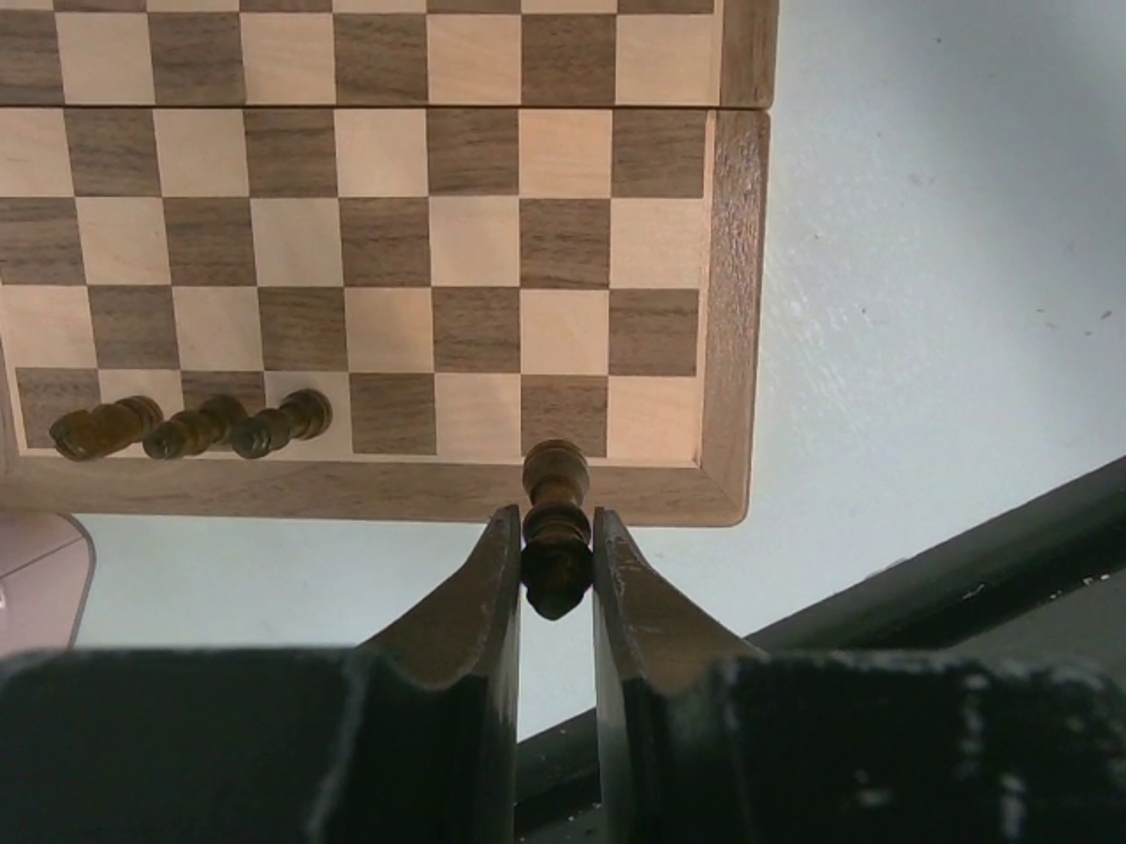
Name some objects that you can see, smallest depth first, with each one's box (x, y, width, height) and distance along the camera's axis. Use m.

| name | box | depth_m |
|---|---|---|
| wooden chessboard | [0, 0, 772, 524] | 0.230 |
| pink plastic object | [0, 513, 93, 145] | 0.261 |

